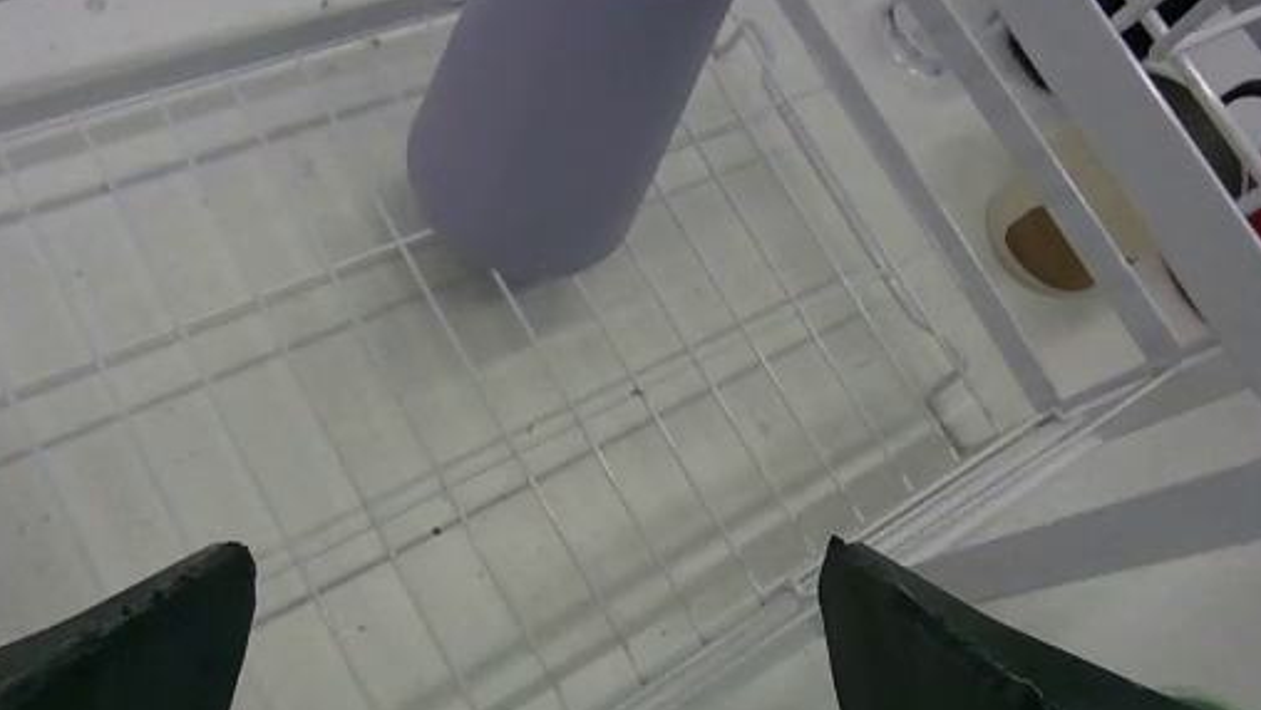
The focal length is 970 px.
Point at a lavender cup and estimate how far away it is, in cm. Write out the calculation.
Location: (579, 53)
Endpoints: (469, 0), (688, 99)
Size in the image = √((688 - 469)² + (99 - 0)²) = 240 px
Real size ≈ 6.8 cm
Depth = focal length × real size / size in the image = 970 × 6.8 / 240 = 27.5 cm
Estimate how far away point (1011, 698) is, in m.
0.09
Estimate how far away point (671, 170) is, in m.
0.43
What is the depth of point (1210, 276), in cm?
16.8
